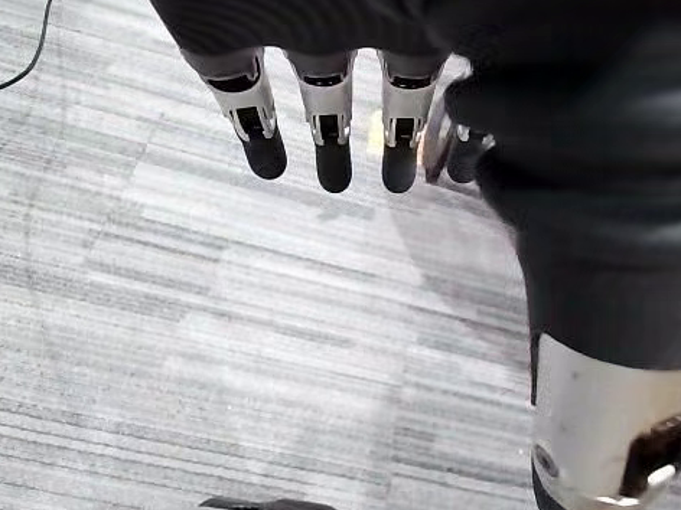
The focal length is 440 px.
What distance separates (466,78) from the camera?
6.8cm

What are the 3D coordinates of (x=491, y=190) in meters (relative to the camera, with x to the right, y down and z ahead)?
(0.023, -0.010, 0.066)

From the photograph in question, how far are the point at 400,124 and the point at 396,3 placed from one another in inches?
4.00

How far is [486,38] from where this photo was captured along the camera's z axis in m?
0.057

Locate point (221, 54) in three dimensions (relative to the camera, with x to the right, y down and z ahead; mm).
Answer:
(-25, -43, 101)

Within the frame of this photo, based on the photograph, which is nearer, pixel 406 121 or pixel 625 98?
pixel 625 98

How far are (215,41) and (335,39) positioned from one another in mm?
26

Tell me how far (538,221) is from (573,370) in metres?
0.024

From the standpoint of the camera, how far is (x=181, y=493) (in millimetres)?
477

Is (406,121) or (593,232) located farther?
(406,121)

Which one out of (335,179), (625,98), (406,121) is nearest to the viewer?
(625,98)

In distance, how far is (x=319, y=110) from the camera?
0.168m

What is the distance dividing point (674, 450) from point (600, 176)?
0.159 ft

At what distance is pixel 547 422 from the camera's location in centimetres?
7.1

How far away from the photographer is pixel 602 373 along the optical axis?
5.9 centimetres

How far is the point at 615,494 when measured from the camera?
67 mm

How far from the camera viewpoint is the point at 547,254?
0.192 ft

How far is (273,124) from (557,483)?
0.138 metres

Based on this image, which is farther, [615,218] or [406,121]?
[406,121]

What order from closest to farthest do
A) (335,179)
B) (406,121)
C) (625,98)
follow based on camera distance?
(625,98) < (406,121) < (335,179)

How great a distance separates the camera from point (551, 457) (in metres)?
0.072

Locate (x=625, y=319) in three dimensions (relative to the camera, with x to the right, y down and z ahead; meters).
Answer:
(0.038, 0.008, 0.054)
